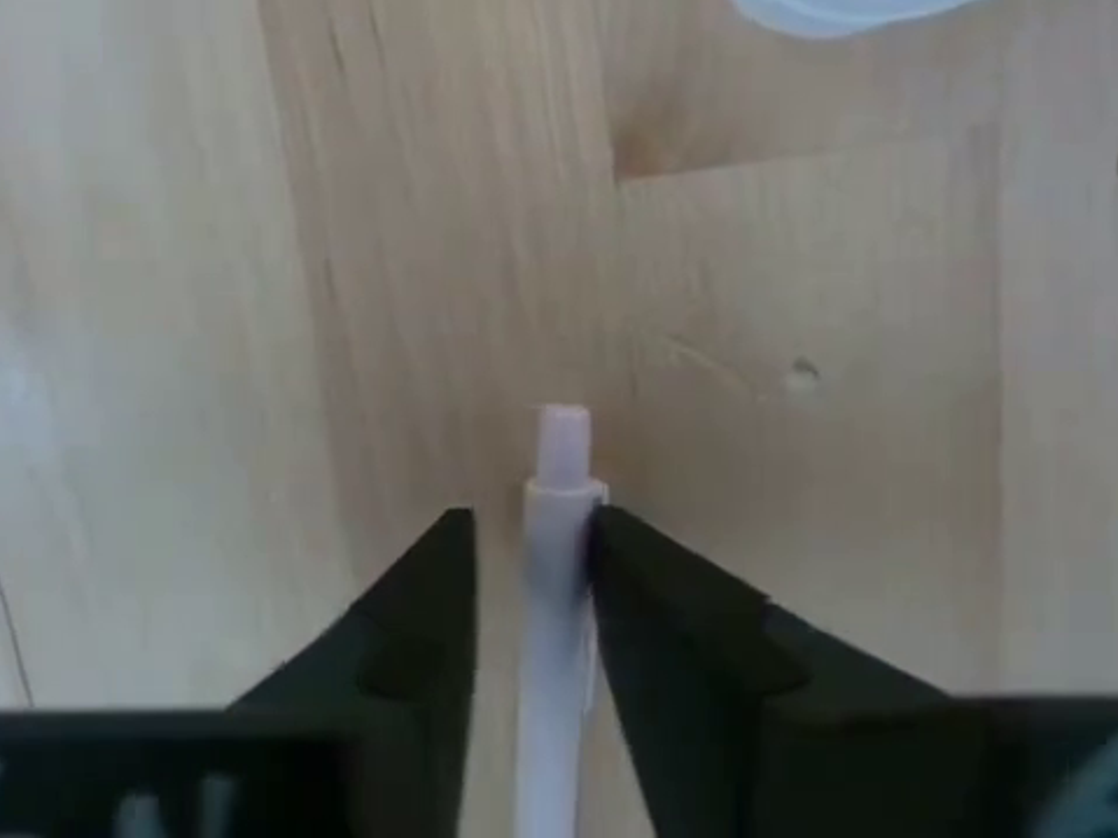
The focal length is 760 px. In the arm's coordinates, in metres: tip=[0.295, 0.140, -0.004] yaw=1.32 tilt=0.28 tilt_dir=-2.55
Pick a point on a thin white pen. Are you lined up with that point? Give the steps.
Thin white pen: pixel (559, 540)
Where the gripper would land: (541, 545)
Gap right in the picture ≈ 0.003 m
Gap up in the picture ≈ 0.001 m
Picture right, in the arm's axes = (cos(yaw), sin(yaw)) = (cos(1.32), sin(1.32)) = (0.248, 0.969)
Picture up, in the arm's axes = (-sin(yaw), cos(yaw)) = (-0.969, 0.248)
Move = gap right · picture right + gap up · picture up = 0.003 · (0.248, 0.969) + 0.001 · (-0.969, 0.248) = (0.000, 0.003) m
Goal = tip + move = (0.295, 0.140) + (0.000, 0.003) = (0.295, 0.143) m
Length of the move = √(0.000² + 0.003²) = 0.003 m
Lined up (within 0.02 m)? 0.003 < 0.02, so yes
